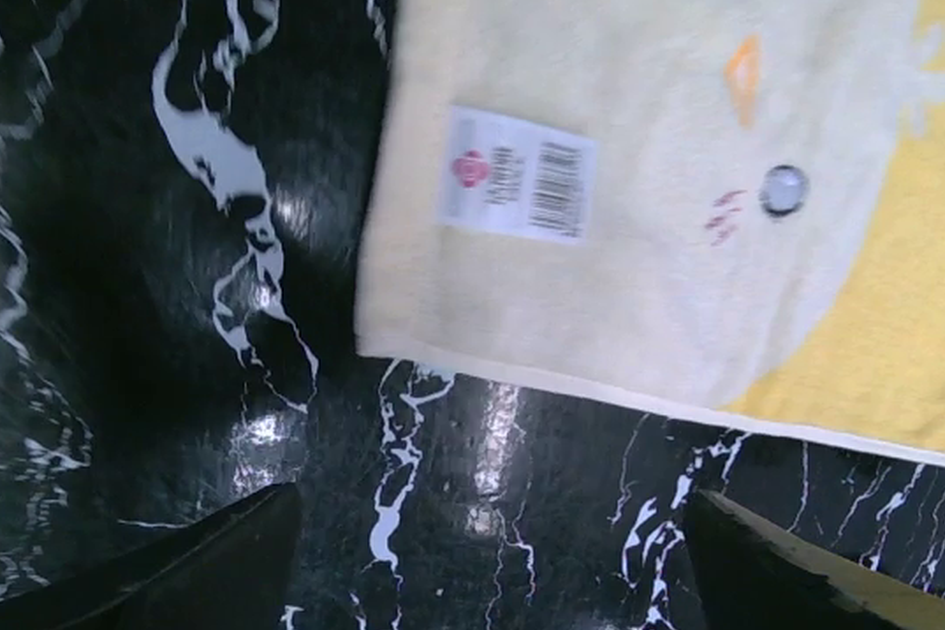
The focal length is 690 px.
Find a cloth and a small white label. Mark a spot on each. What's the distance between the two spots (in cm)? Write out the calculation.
Cloth: at (817, 257), depth ~ 25.9 cm
Small white label: at (516, 175), depth ~ 19.6 cm
Gap across the image ~ 11.6 cm
Depth gap = 25.9 - 19.6 = 6.3 cm
Distance = sqrt(gap across the image**2 + depth gap**2) = sqrt(11.6**2 + 6.3**2) = 13.2 cm
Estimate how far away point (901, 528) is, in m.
0.373
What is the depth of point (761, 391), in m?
0.269
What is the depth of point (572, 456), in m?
0.241
